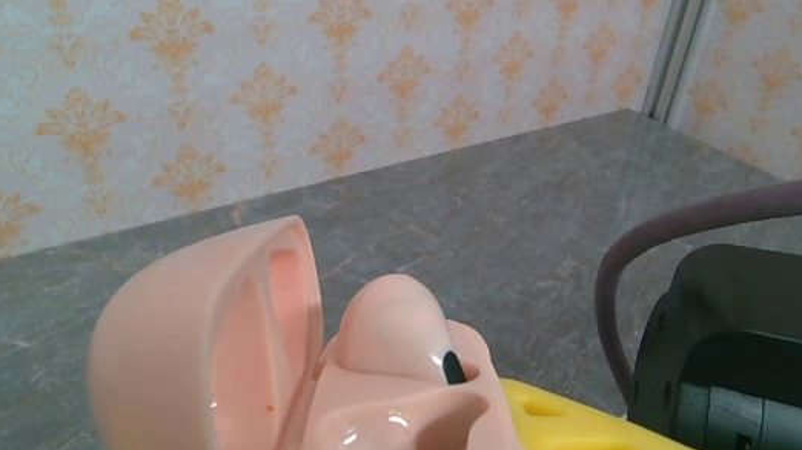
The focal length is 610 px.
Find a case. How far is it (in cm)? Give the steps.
Position in the image: (384, 446)
Endpoints: (89, 384), (500, 384)
Apparent span = 500 - 89 = 411 px
True span ≈ 4.6 cm
Depth = focal length × true span / apparent span = 610 × 4.6 / 411 = 6.8 cm
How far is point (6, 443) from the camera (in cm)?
32.5
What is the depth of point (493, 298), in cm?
46.1
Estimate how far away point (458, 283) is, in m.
0.47
